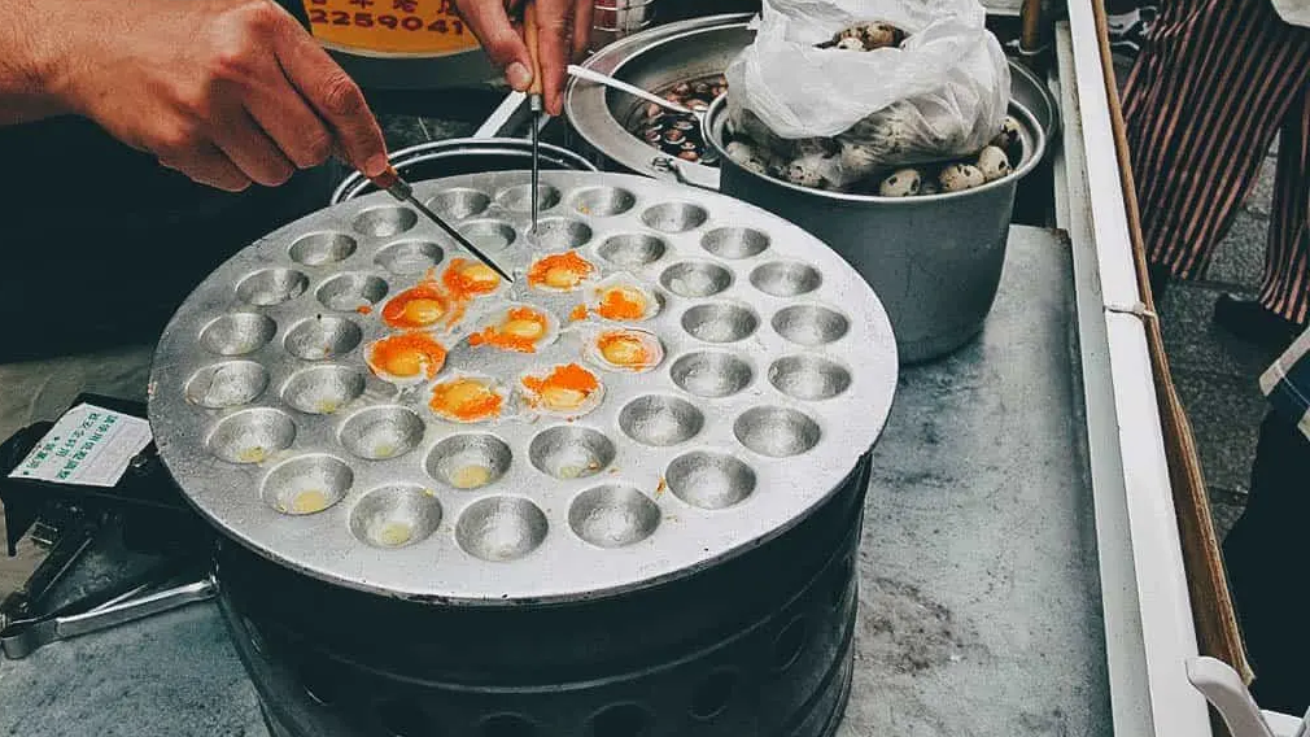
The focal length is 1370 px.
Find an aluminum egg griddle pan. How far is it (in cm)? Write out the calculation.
Location: (547, 478)
Opposite edges: (149, 415), (896, 371)
Size in the image = √((896 − 149)² + (415 − 371)²) = 748 px
Physical size ≈ 35.4 cm
Distance = focal length × physical size / size in the image = 1370 × 35.4 / 748 = 64.8 cm
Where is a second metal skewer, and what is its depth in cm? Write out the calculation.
Location: (533, 103)
Opposite edges: (531, 3), (533, 239)
Size in the image = √((533 − 531)² + (239 − 3)²) = 236 px
Physical size ≈ 14.3 cm
Distance = focal length × physical size / size in the image = 1370 × 14.3 / 236 = 83.0 cm
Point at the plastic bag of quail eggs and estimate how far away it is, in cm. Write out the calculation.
Location: (873, 72)
Opposite edges: (745, 49), (1007, 87)
Size in the image = √((1007 − 745)² + (87 − 49)²) = 265 px
Physical size ≈ 17.7 cm
Distance = focal length × physical size / size in the image = 1370 × 17.7 / 265 = 91.5 cm
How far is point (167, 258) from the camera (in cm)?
85.6
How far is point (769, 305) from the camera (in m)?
0.72
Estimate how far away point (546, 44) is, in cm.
80.7
